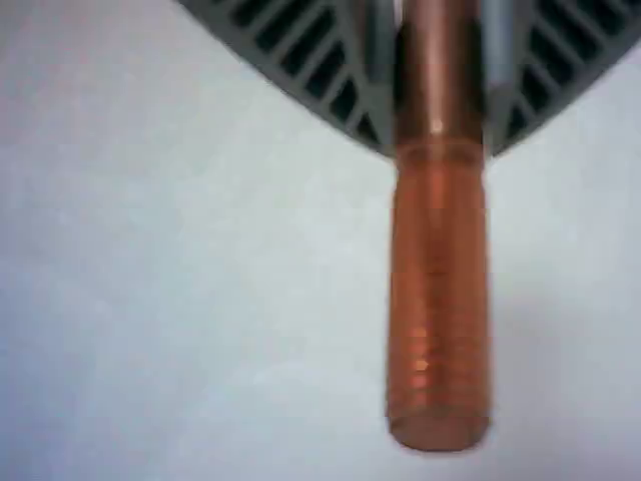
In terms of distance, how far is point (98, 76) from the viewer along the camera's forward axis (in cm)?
15.6

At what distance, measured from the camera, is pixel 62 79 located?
0.156 meters

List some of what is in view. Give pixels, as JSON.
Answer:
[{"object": "copper bolt", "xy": [439, 301]}]
